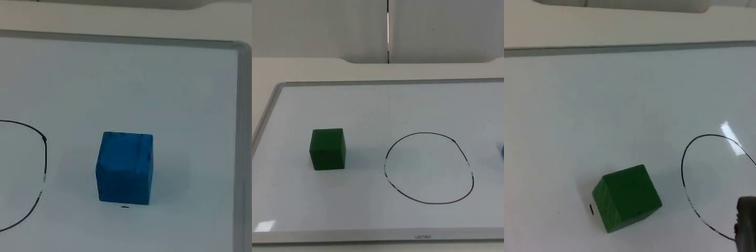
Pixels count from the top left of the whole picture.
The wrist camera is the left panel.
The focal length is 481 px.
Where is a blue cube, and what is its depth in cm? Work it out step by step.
Position in the image: (124, 168)
Endpoints: (122, 203), (126, 133)
Span in the image = √((126 − 122)² + (203 − 133)²) = 70 px
Real span ≈ 6.7 cm
Depth = focal length × real span / span in the image = 481 × 6.7 / 70 = 46.0 cm
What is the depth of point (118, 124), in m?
0.54
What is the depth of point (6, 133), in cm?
54.6
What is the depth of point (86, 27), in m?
0.68
